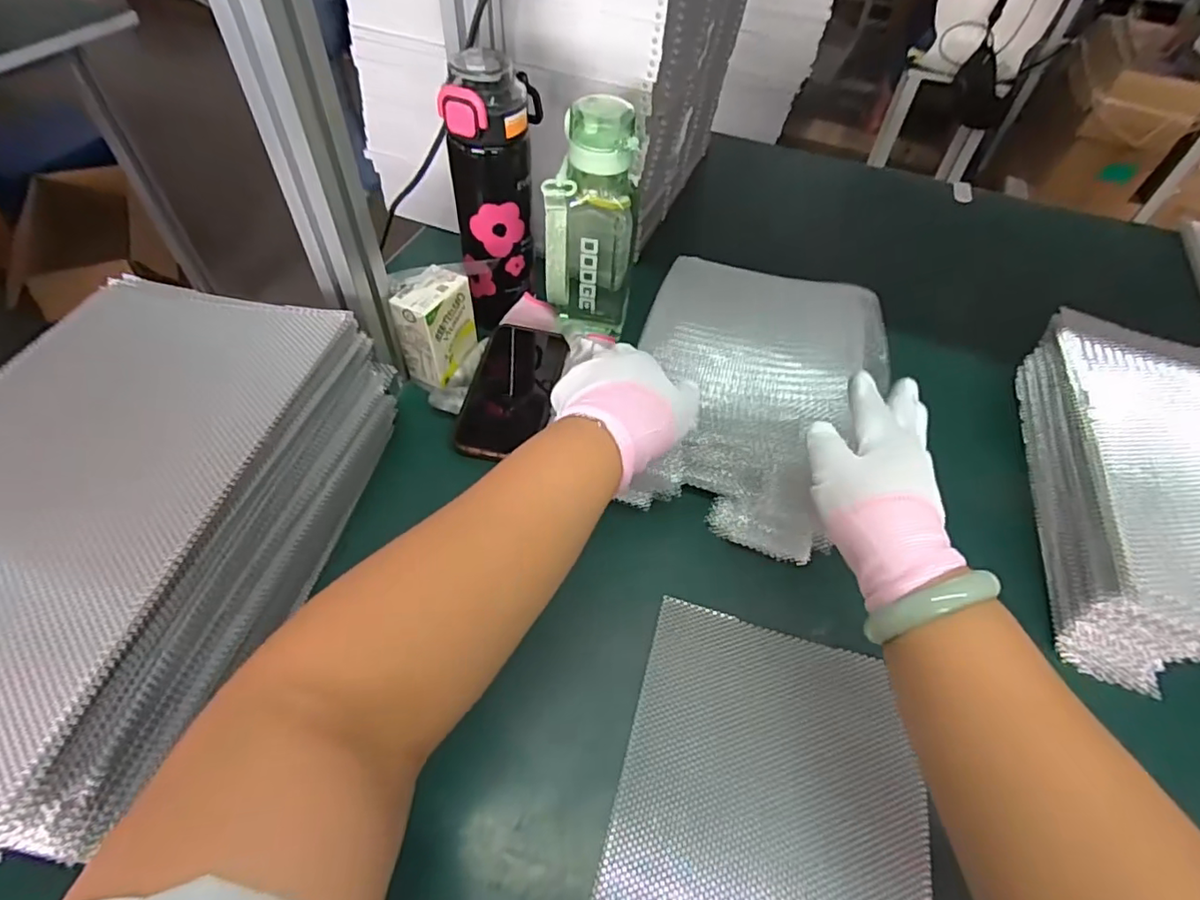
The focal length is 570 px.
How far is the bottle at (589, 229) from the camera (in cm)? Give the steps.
Endpoints: (592, 94), (584, 329)
True span ≈ 23.1 cm
Span in pixels = √((592 − 584)² + (329 − 94)²) = 235 px
Depth = focal length × true span / span in pixels = 570 × 23.1 / 235 = 56.0 cm
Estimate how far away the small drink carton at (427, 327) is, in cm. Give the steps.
Endpoints: (422, 269), (445, 384)
True span ≈ 11.2 cm
Span in pixels = √((445 − 422)² + (384 − 269)²) = 117 px
Depth = focal length × true span / span in pixels = 570 × 11.2 / 117 = 54.6 cm
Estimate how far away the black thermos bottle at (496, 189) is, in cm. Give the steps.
Endpoints: (463, 49), (507, 312)
True span ≈ 25.8 cm
Span in pixels = √((507 − 463)² + (312 − 49)²) = 267 px
Depth = focal length × true span / span in pixels = 570 × 25.8 / 267 = 55.1 cm
